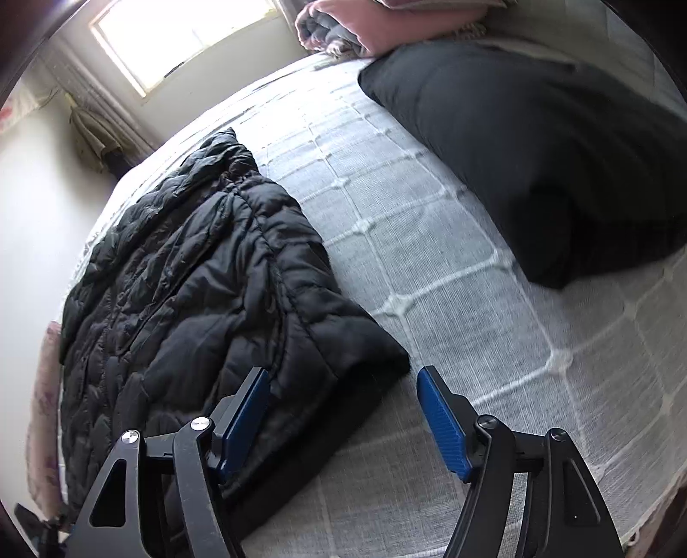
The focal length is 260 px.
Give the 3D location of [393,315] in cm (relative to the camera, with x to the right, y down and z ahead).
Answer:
(2.9, 0.7, 15.0)

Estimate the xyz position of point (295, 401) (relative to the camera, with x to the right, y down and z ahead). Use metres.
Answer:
(-0.026, 0.054, 0.136)

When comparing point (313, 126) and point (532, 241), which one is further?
point (313, 126)

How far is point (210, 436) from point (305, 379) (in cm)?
7.3

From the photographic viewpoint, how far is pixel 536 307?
0.12 meters

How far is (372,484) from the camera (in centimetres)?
11.1

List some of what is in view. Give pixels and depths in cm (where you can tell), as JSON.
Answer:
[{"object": "black pillow", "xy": [536, 150], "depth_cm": 7.7}, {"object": "window", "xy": [180, 38]}]

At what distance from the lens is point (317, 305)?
0.521ft

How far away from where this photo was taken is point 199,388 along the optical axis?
0.15 metres

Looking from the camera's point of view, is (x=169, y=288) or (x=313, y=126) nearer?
(x=169, y=288)

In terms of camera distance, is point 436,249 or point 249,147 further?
point 249,147

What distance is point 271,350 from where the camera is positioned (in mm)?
152

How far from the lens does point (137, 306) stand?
0.731 feet

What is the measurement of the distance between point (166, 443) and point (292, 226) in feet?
0.55

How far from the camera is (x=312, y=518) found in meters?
0.11

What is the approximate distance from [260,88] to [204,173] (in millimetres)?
786

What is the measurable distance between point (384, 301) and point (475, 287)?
54 mm

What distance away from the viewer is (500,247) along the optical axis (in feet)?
0.47
